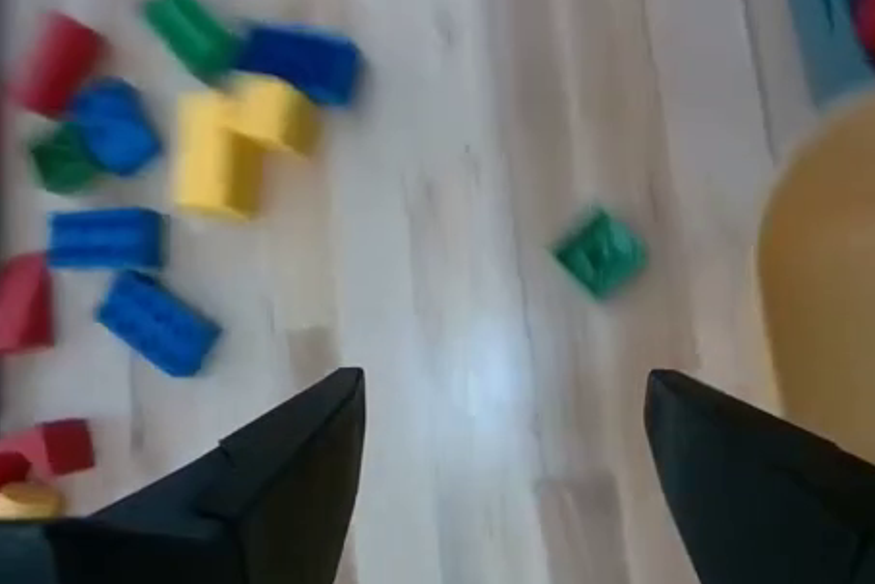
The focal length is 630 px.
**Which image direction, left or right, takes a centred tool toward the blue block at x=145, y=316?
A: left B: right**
A

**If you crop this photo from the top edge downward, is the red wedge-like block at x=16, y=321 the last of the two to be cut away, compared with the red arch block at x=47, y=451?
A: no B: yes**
A

